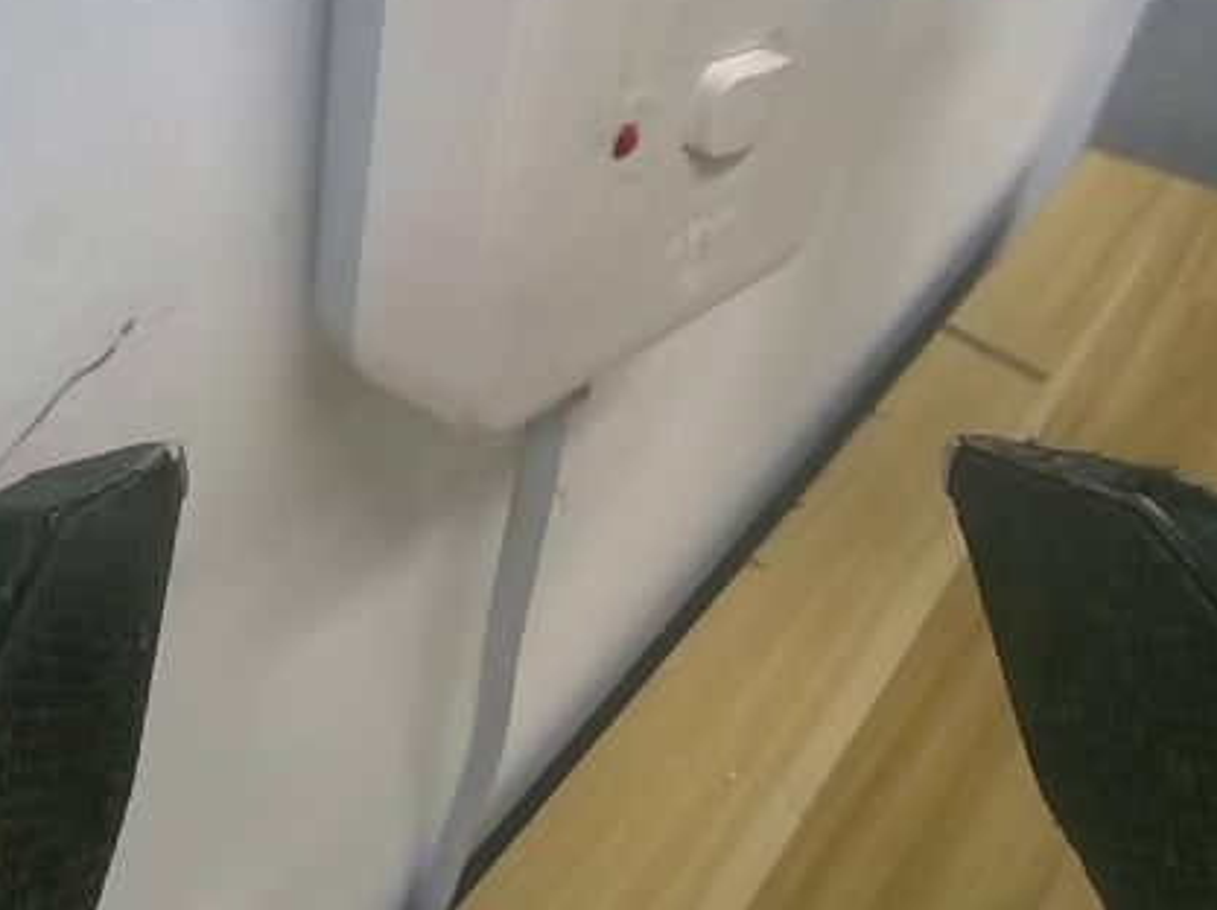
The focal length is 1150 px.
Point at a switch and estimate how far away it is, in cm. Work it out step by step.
Location: (733, 91)
Opposite edges: (708, 157), (756, 47)
Span in the image = √((756 − 708)² + (157 − 47)²) = 120 px
True span ≈ 1.6 cm
Distance = focal length × true span / span in the image = 1150 × 1.6 / 120 = 15.3 cm
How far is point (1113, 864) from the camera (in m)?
0.078
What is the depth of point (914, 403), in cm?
41.6
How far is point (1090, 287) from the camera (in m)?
0.482
